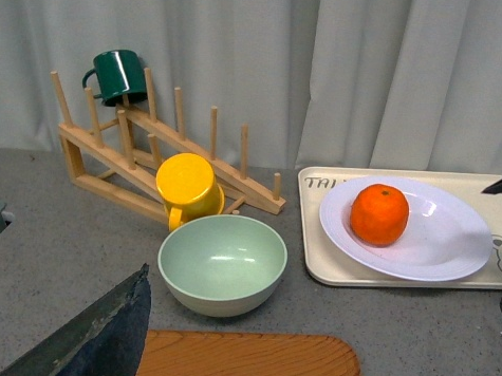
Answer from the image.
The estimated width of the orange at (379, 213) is 6.8 centimetres.
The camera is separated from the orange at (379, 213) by 51.8 centimetres.
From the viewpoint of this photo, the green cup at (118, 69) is 62.5 centimetres away.
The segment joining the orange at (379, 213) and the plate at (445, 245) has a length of 12.5 centimetres.
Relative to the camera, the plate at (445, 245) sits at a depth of 57.5 centimetres.
